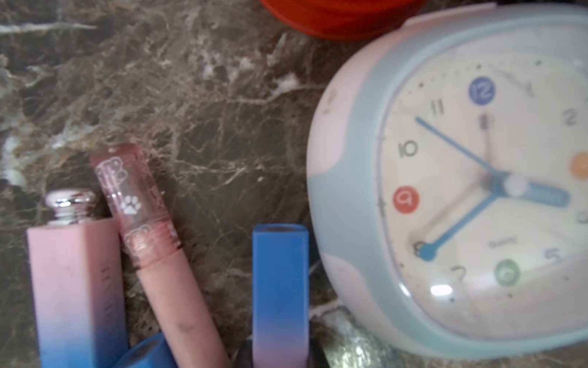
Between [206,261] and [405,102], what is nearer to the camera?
[405,102]

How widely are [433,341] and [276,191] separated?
2.65 inches

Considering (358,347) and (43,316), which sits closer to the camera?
(43,316)

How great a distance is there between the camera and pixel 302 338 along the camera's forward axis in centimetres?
8.0

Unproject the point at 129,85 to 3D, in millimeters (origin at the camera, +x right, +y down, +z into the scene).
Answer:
(-67, -38, 98)

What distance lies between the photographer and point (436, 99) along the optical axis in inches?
2.92

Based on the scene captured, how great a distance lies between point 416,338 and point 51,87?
0.156 meters

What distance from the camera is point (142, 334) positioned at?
0.098m

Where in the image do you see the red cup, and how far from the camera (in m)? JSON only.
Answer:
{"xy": [339, 2], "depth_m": 0.085}

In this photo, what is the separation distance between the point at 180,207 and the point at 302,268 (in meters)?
0.055

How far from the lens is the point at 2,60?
0.094m

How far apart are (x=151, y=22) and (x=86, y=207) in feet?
0.239

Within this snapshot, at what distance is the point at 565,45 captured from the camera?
75 millimetres

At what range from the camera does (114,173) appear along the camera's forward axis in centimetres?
8.3

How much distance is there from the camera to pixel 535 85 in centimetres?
7.8

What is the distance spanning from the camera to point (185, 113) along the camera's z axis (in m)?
0.099

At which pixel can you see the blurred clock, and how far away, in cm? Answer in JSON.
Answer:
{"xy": [480, 208], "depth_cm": 7.7}

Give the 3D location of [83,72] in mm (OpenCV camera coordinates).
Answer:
(-86, -42, 97)

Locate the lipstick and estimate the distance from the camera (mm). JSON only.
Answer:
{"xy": [280, 297], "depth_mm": 81}
